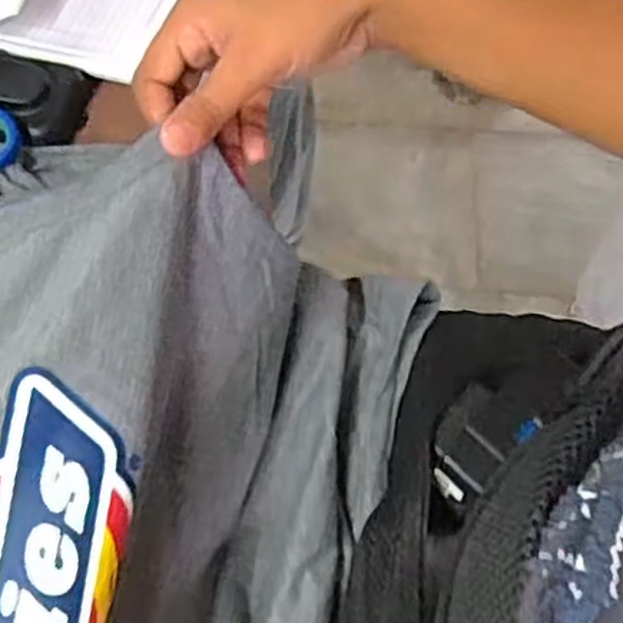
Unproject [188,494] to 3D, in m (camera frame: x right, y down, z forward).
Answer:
(-0.062, 0.089, 0.426)

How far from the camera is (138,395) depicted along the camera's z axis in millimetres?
353

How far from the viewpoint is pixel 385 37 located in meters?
0.381

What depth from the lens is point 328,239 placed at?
1.420 m

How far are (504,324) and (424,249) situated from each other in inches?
34.82

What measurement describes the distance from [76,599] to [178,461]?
102 mm

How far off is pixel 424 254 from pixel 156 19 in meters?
1.022

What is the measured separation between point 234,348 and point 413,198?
1.002 meters

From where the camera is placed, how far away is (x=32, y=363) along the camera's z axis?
33.8cm

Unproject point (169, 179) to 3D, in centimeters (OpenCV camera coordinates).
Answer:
(-6.3, -5.9, 37.0)

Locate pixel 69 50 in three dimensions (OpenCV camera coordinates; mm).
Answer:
(-128, -138, 428)

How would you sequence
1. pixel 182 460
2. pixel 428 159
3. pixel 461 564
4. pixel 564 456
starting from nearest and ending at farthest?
pixel 564 456 → pixel 461 564 → pixel 182 460 → pixel 428 159

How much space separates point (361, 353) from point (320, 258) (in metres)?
0.911

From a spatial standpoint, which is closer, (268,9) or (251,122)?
(268,9)

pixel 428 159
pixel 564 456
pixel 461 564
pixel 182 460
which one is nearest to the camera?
pixel 564 456

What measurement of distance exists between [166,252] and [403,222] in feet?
3.505

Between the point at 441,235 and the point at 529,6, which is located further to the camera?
the point at 441,235

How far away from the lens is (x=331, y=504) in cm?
47.0

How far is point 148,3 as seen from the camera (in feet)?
1.469

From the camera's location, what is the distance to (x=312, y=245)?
141.1 centimetres

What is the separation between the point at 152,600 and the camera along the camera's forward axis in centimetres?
41.0

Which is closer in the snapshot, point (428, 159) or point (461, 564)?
point (461, 564)

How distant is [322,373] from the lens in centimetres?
48.1
